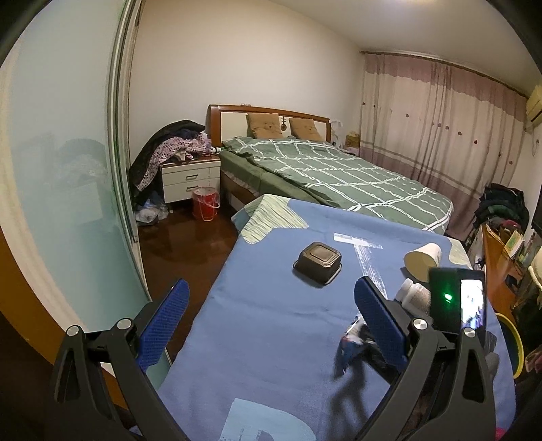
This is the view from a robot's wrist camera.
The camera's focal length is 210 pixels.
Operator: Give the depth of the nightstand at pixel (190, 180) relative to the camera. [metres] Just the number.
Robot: 1.80
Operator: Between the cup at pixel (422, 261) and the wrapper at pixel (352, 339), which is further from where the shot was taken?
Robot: cup
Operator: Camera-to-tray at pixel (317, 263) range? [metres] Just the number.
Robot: 0.31
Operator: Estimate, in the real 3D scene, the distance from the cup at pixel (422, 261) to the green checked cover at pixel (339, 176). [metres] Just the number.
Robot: 1.37
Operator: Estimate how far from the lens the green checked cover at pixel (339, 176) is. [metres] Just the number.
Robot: 1.58
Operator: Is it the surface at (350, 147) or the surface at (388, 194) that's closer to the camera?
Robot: surface at (388, 194)
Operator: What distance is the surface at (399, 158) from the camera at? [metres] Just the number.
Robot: 2.64
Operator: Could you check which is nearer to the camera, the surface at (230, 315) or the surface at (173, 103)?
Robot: surface at (230, 315)
